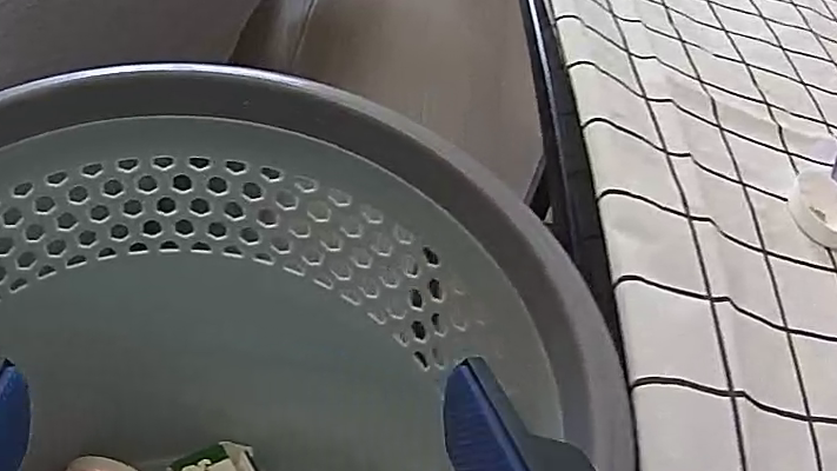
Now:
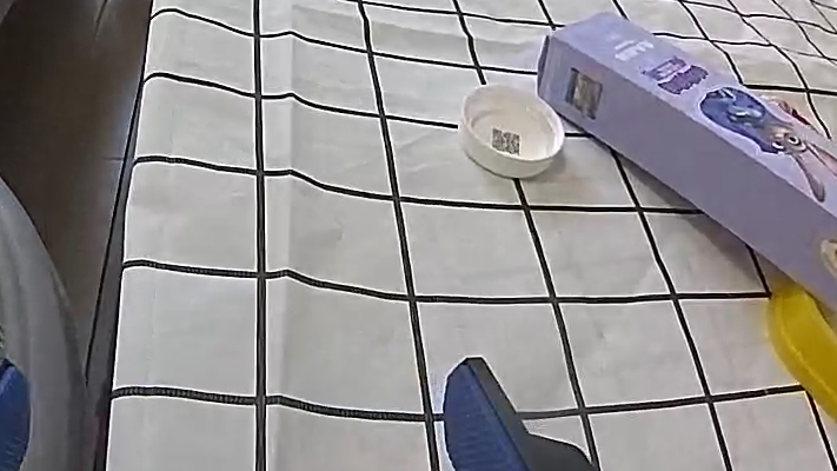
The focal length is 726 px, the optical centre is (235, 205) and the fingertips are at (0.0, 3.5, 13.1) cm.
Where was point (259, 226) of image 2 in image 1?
[699, 259]
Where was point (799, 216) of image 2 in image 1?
out of view
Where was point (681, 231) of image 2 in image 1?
out of view
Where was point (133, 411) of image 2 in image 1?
[661, 395]
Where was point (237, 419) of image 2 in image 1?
[721, 407]
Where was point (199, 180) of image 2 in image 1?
[653, 216]
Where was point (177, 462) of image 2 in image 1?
[694, 436]
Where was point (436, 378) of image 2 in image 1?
[812, 390]
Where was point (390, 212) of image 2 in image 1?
[762, 261]
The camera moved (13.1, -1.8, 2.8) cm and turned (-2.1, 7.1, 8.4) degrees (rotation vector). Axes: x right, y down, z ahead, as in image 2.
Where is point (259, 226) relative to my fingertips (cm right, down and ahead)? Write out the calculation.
In image 1: (699, 259)
Lens distortion: too large to triangulate
Depth ≈ 21.1 cm
Right of the camera = (x − centre x) × depth / focal length = (259 − 235) × 21.1 / 726 = 0.7 cm
Down from the camera = (y − centre y) × depth / focal length = (226 − 205) × 21.1 / 726 = 0.6 cm
From the fingertips = (right, down, depth) − fingertips = (0.7, 0.6, 21.1) − (0.0, 3.5, 13.1) = (0.7, -2.9, 8.0) cm
Would closing now pinch that exact spot? no
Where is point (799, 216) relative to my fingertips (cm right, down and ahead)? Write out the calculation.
In image 1: out of view, so can't triangulate
Depth ≈ 18.0 cm
Right of the camera ≈ 18.0 cm
Down from the camera ≈ 0.3 cm
From the fingertips = (right, down, depth) − fingertips = (18.0, 0.3, 18.0) − (0.0, 3.5, 13.1) = (18.0, -3.2, 4.9) cm
Would closing now pinch that exact spot? no
